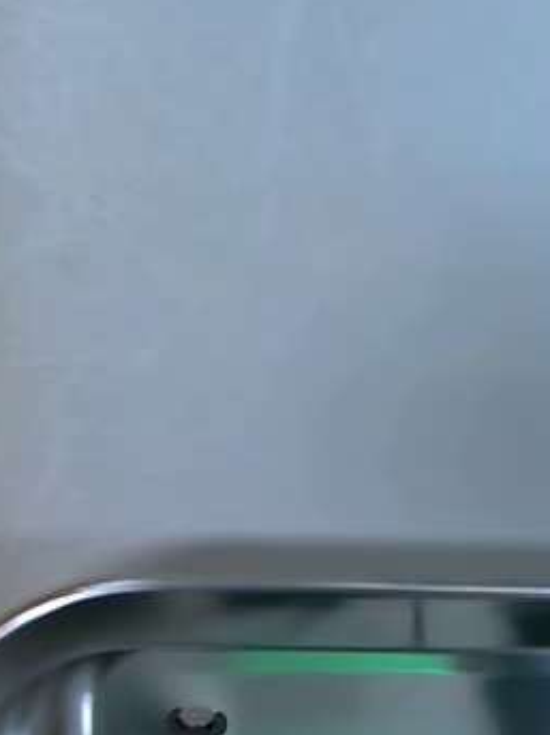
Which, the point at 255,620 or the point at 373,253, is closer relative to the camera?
the point at 255,620

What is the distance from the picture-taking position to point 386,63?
0.15 m

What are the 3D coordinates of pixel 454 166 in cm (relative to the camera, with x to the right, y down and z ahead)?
(3.2, -3.6, 15.6)

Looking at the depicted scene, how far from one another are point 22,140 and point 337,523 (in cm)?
9.3

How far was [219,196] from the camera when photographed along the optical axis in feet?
0.50

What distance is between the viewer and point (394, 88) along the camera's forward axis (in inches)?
5.96

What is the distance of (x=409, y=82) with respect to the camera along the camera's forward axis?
0.497 feet

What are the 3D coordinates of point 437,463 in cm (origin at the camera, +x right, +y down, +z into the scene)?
(3.2, 1.9, 16.7)

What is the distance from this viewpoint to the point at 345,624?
0.14m

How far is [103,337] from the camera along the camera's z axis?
6.05 inches

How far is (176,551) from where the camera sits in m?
0.16

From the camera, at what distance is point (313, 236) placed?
0.508 ft

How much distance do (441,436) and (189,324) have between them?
0.05 m

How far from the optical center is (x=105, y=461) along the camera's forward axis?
15.8cm

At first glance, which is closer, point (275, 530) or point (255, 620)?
point (255, 620)

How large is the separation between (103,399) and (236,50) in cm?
6.6

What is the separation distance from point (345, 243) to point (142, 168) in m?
0.04

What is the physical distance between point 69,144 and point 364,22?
5.5 cm

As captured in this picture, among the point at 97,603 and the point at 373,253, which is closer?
the point at 97,603

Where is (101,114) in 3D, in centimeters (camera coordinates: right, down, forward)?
(-3.0, -4.4, 14.6)

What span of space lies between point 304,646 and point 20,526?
0.197 feet
